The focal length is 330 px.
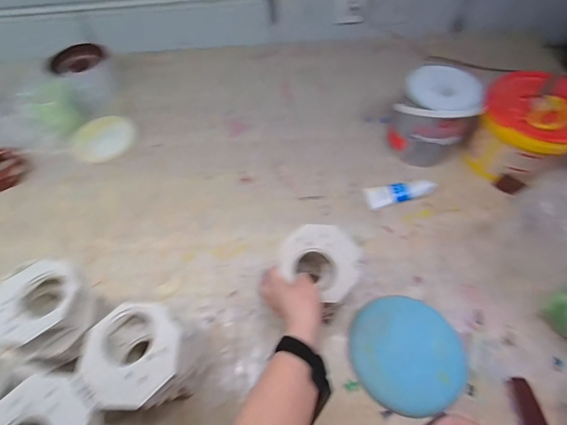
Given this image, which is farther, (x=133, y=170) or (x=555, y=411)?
(x=133, y=170)

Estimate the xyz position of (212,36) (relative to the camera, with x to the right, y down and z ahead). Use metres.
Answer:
(-0.244, -0.600, 1.109)

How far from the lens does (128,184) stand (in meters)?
0.77

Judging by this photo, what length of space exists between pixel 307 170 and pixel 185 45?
70.8 centimetres

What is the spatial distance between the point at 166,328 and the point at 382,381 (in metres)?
0.35

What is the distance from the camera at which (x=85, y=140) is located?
841 mm

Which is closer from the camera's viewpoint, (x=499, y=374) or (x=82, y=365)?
(x=82, y=365)

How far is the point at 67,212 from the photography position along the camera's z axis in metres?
0.72

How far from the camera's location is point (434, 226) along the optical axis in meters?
0.72

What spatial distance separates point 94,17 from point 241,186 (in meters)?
0.82

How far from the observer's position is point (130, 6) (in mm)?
1044

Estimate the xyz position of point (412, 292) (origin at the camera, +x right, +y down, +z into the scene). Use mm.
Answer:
(245, 152, 634)

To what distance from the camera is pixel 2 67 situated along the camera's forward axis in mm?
1073

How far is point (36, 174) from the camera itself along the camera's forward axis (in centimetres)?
79.4

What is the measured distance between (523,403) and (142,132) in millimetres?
960

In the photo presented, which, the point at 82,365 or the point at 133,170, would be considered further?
the point at 133,170

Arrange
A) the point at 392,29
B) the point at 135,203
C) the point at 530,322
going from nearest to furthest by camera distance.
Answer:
the point at 530,322
the point at 135,203
the point at 392,29

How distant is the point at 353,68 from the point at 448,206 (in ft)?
1.91

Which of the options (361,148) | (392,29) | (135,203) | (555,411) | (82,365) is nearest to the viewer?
(82,365)

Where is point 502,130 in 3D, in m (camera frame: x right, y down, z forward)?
(0.447, -0.169, 0.689)

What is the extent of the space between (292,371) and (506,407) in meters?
0.40

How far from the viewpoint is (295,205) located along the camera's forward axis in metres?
0.74

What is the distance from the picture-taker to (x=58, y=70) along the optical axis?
0.88m
